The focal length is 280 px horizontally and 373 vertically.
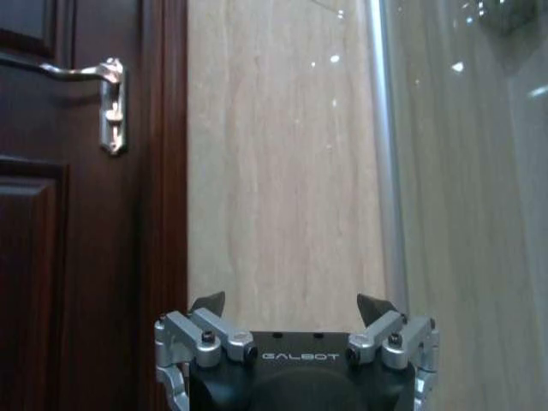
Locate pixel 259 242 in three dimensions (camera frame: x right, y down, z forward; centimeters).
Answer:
(-3.0, 4.5, 52.6)

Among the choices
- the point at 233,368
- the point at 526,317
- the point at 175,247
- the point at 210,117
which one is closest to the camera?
the point at 233,368

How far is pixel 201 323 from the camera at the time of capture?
0.142 m

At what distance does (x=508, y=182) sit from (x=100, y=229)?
52.95 inches

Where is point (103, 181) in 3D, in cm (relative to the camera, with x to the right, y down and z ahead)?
(-31.2, -4.0, 49.9)

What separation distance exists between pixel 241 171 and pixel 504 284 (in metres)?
1.010

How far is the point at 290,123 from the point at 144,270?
354 millimetres

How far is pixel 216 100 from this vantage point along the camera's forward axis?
0.521 m

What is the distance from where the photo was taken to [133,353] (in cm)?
47.4

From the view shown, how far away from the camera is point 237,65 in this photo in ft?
1.810

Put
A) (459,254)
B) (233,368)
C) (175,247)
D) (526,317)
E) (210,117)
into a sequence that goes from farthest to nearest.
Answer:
(526,317) → (459,254) → (210,117) → (175,247) → (233,368)

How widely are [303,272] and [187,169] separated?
0.888 feet

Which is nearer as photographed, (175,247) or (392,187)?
(175,247)

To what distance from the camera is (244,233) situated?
1.689 ft

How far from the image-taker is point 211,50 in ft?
1.738

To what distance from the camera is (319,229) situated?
59.4cm

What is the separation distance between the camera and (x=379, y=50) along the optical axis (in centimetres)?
71.9

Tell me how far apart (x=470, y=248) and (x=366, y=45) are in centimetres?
59.5

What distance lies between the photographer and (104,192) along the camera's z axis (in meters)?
0.498

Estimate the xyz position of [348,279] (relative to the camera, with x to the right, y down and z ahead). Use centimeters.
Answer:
(16.4, 11.5, 61.9)

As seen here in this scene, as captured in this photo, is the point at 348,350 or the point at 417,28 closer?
the point at 348,350

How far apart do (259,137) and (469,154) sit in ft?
2.654
